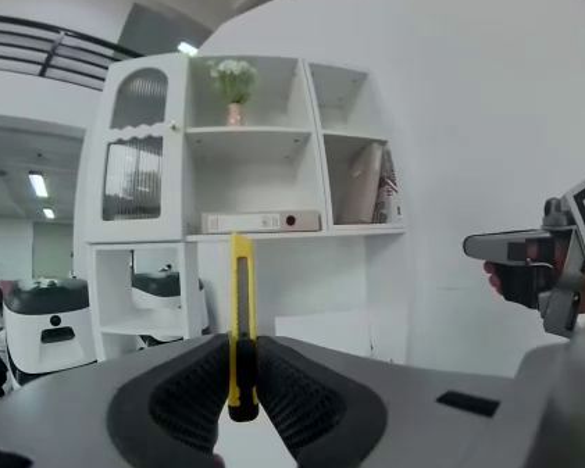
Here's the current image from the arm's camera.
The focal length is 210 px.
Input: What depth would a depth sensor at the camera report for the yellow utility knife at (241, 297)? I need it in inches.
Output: Close to 4.3 inches.
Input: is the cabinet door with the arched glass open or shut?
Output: it's open
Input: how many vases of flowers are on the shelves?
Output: just one
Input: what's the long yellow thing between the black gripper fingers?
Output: it's a yellow utility knife.
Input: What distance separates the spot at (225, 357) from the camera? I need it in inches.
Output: 3.7 inches, roughly.
